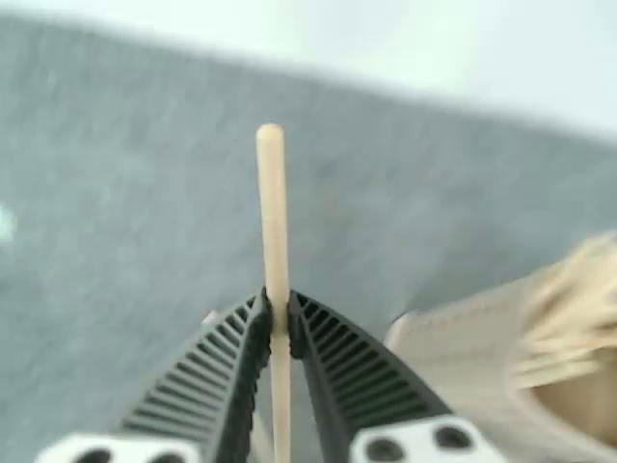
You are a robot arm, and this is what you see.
**Question:** From the viewpoint of this shot, is the basket @ 463,357 under 20 centimetres away?
**Answer:** No

**Question:** the depth at the spot at pixel 44,167? Answer in a sentence.
**Answer:** The camera is 32.4 centimetres from the spot at pixel 44,167.

**Question:** Depth-wise, the spot at pixel 473,41 or the spot at pixel 569,228: which comes first? Answer in a sentence.
**Answer:** That would be the spot at pixel 473,41.

**Question:** Camera-to-spot at pixel 521,160 range? Tell me briefly.
**Answer:** Estimated at 44.2 centimetres.

**Question:** How far does the spot at pixel 143,449 lie from the point of view of this shot? Answer in a sentence.
**Answer:** That's 7.1 centimetres.

**Question:** whats closer to the camera the spot at pixel 585,124 or the spot at pixel 566,73
Answer in a sentence.
**Answer:** The spot at pixel 566,73 is nearer the lens.

**Question:** how far is the spot at pixel 569,228 from the basket @ 463,357 in real life
Tell me briefly.
**Answer:** Around 26.3 centimetres.

